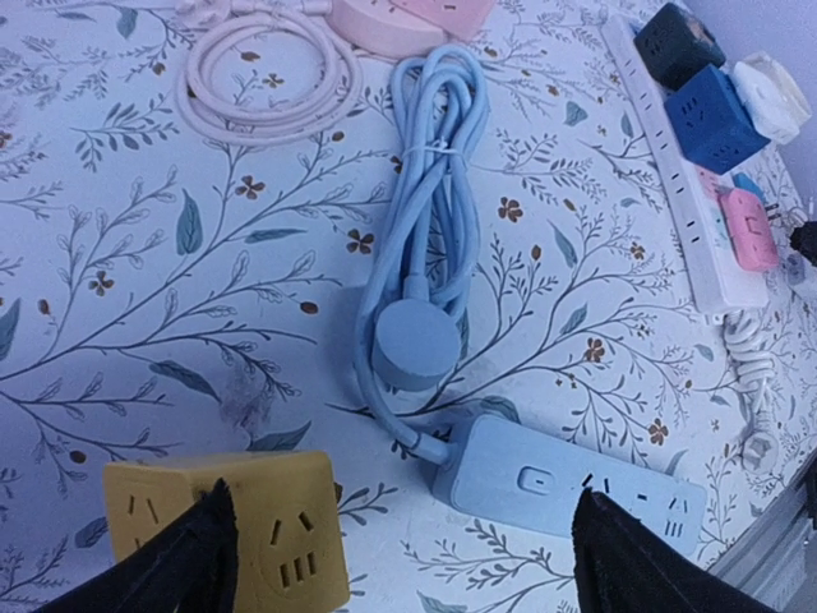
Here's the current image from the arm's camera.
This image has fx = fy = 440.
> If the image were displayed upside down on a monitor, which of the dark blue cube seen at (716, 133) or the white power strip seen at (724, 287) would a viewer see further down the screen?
the dark blue cube
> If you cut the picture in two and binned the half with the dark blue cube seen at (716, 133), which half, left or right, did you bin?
right
